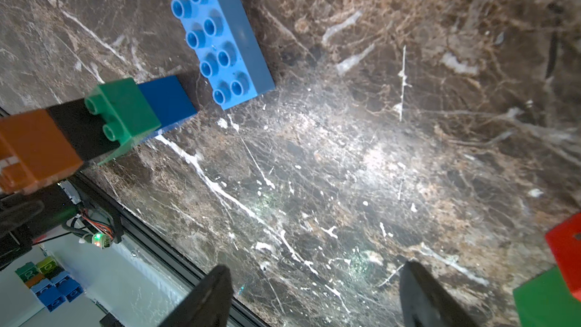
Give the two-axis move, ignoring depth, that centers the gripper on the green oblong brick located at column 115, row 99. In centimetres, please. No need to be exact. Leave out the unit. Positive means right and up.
[-12, 4]

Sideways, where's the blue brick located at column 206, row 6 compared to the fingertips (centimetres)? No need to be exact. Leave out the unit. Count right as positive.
-6

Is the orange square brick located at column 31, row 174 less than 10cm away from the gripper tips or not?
No

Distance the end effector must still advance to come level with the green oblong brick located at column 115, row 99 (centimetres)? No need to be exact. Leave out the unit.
7

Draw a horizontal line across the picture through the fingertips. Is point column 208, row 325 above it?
No

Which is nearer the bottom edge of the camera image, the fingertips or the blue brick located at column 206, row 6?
The fingertips

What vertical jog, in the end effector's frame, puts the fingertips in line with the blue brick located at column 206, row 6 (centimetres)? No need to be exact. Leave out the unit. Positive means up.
9

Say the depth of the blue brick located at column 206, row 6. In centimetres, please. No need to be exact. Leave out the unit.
13

